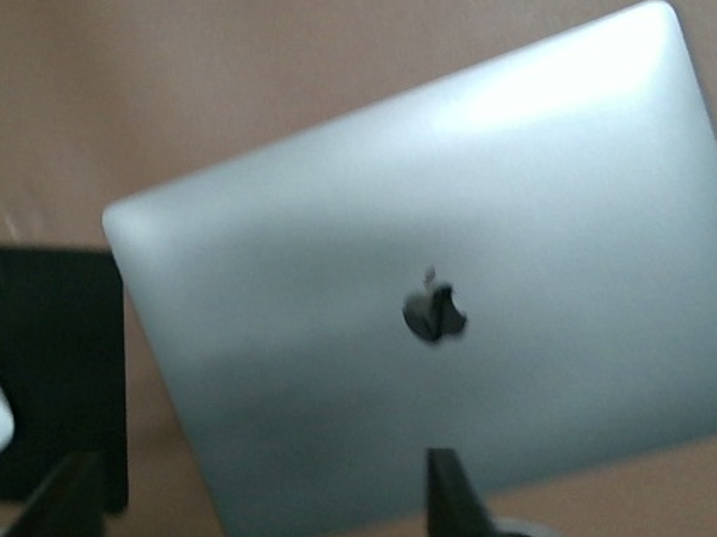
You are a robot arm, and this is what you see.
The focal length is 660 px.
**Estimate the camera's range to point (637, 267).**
0.330 m.

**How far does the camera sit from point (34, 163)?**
0.353 m.

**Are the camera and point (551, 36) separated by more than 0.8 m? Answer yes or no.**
No.

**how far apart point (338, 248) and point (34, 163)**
0.178 m.

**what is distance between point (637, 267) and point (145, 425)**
0.278 m.

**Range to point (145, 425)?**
0.377 m.

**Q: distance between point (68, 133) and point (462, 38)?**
0.216 m.

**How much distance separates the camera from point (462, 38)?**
0.322 m.

